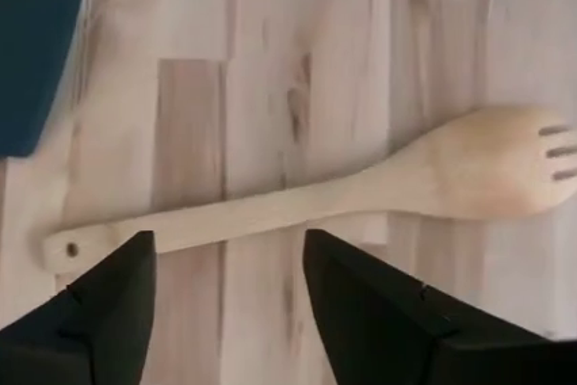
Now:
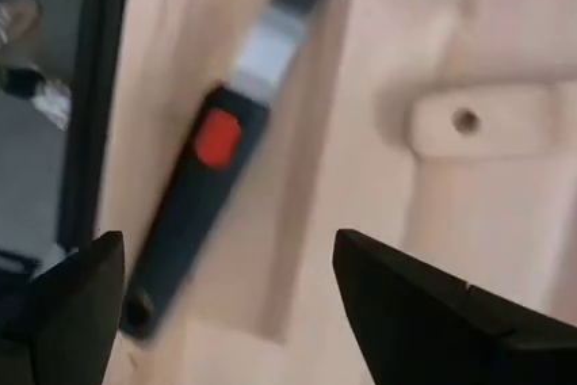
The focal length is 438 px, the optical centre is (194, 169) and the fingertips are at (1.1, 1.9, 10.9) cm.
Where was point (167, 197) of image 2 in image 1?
out of view
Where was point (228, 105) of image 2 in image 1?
out of view
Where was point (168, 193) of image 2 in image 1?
out of view
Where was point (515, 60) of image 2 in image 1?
[97, 208]
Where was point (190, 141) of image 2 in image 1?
out of view
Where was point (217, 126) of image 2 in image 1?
out of view
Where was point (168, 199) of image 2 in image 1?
out of view
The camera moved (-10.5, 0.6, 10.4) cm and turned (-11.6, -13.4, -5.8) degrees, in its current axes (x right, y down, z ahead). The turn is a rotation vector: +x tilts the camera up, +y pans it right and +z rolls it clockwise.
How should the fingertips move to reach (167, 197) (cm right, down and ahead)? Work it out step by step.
In image 1: out of view, so can't triangulate
Depth by eye ≈ 17.0 cm
Right of the camera = (x - centre x) × depth / focal length = (167 - 194) × 17.0 / 438 = -1.0 cm
Down from the camera = (y - centre y) × depth / focal length = (197 - 169) × 17.0 / 438 = 1.1 cm
Offset = (right, down, depth) - fingertips = (-1.0, 1.1, 17.0) - (1.1, 1.9, 10.9) = (-2.1, -0.8, 6.1) cm
Between the fingers? no
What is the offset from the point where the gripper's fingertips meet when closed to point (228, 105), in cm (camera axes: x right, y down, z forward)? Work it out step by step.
In image 1: out of view, so can't triangulate
Depth by eye ≈ 15.4 cm
Right of the camera = (x - centre x) × depth / focal length = (228 - 194) × 15.4 / 438 = 1.2 cm
Down from the camera = (y - centre y) × depth / focal length = (105 - 169) × 15.4 / 438 = -2.3 cm
Offset = (right, down, depth) - fingertips = (1.2, -2.3, 15.4) - (1.1, 1.9, 10.9) = (0.1, -4.2, 4.5) cm
Between the fingers? no
